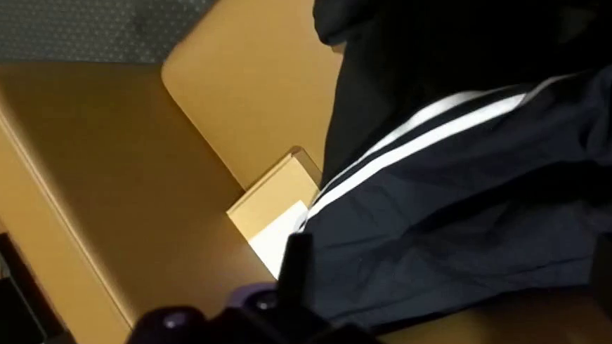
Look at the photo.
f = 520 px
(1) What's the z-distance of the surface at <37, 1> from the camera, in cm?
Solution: 159.7
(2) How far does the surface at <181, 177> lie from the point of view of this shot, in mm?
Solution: 715
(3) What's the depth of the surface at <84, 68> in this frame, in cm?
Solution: 71.9
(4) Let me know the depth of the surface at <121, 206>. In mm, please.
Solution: 619
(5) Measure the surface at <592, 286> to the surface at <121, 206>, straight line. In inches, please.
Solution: 21.9
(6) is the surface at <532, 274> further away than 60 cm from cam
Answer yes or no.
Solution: No
